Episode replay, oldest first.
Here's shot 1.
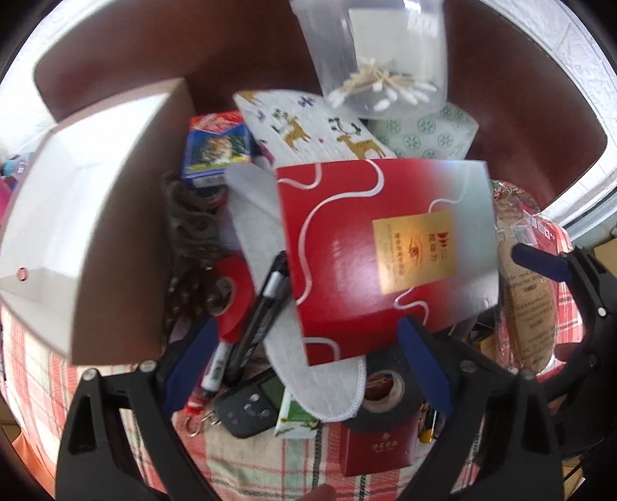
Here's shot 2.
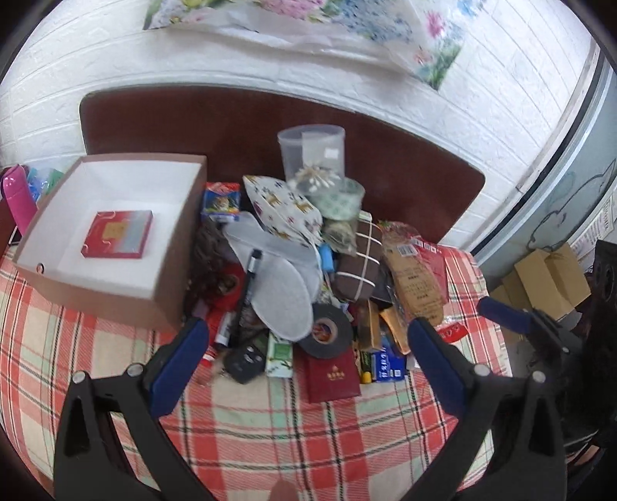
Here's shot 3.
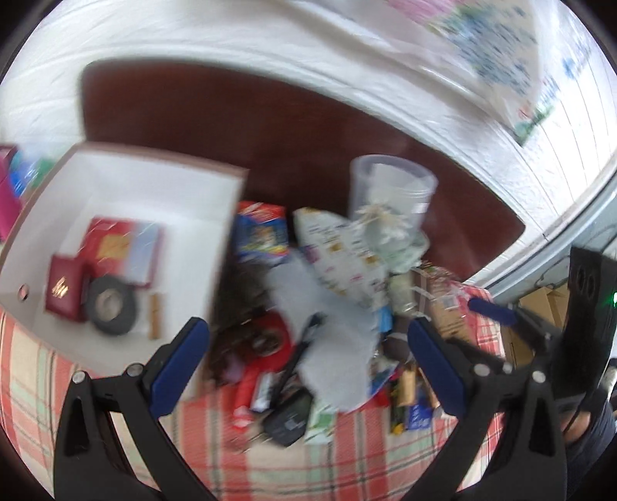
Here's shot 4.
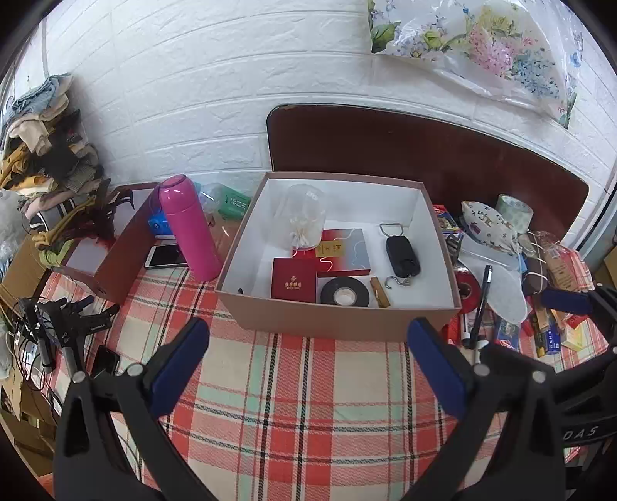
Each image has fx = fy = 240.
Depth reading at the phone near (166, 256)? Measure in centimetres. 43.4 cm
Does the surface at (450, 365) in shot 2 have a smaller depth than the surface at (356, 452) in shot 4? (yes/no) yes
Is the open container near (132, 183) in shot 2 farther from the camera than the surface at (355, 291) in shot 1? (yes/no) yes
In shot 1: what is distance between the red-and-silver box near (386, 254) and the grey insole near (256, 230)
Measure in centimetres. 8.9 cm
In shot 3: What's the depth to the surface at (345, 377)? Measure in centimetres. 24.9 cm
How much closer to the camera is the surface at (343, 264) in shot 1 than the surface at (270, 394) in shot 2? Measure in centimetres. 17.0 cm
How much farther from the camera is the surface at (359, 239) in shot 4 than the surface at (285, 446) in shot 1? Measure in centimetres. 25.5 cm
